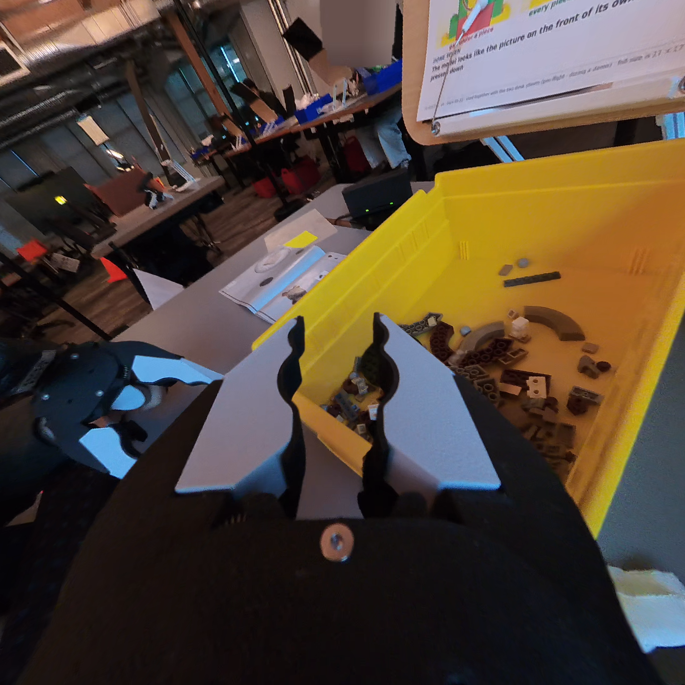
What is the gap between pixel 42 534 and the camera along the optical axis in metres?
0.293

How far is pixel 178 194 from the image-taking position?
1.744m

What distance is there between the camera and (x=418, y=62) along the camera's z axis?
0.315 m

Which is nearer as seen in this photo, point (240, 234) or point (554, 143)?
point (554, 143)

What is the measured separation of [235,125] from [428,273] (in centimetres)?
487.7

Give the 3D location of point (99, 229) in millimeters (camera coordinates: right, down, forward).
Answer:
(-1588, -736, 1880)

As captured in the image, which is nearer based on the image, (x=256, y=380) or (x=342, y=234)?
(x=256, y=380)

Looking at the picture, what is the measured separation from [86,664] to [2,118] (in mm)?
7466

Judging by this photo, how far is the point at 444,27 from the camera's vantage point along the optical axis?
0.918ft

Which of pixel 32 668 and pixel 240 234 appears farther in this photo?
pixel 240 234

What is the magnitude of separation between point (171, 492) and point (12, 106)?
24.292 feet

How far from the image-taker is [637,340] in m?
0.154

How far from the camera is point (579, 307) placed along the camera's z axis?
0.252m

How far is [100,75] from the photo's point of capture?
16.010 ft

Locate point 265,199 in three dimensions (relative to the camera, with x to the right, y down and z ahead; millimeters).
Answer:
(-1178, -2174, 4384)

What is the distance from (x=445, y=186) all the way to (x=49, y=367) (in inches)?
16.84

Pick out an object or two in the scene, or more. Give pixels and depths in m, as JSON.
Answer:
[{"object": "wooden board", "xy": [549, 123], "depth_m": 0.240}, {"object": "yellow bin", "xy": [482, 207], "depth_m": 0.307}, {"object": "loose bricks", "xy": [511, 374], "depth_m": 0.226}]

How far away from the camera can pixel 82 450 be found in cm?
25.2
